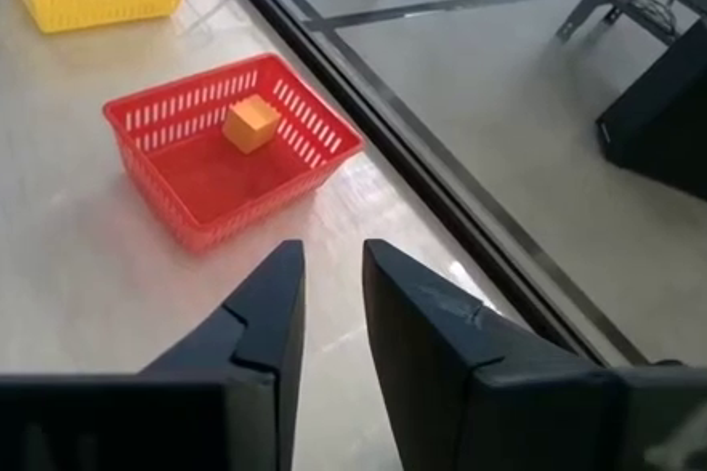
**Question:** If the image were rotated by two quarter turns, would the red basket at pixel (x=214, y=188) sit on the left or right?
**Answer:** Right.

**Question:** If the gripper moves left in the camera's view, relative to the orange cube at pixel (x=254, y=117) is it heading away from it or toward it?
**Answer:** Toward it.

